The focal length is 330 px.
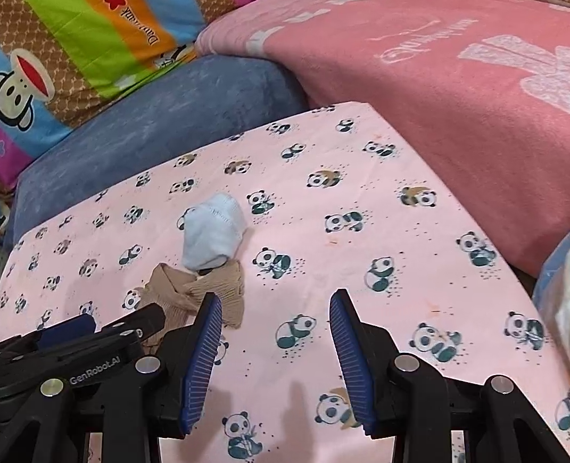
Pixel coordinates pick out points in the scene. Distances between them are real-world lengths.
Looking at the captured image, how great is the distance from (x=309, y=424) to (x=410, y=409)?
15.1 cm

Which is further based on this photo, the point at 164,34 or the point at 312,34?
the point at 164,34

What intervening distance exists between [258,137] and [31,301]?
39.7cm

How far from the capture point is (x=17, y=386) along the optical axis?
0.286ft

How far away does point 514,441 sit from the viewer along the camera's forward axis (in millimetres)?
49

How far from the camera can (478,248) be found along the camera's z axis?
0.24 m

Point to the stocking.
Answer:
(209, 286)

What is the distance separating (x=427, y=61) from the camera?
1.243 ft

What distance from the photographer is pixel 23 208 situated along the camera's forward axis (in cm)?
55.9

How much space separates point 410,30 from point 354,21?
152 millimetres

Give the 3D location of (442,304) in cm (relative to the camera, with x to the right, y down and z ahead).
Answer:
(11.5, 5.4, 21.9)

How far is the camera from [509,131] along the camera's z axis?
301 mm

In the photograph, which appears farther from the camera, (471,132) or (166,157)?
(166,157)

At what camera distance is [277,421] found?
0.640 feet

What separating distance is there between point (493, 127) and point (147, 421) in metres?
0.41

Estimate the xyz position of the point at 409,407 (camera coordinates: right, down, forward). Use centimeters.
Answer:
(3.0, 4.2, 6.7)

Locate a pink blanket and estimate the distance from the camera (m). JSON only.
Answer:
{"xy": [485, 88], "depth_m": 0.312}

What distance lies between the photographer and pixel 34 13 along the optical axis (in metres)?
0.50

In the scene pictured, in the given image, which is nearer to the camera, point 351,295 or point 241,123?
point 351,295
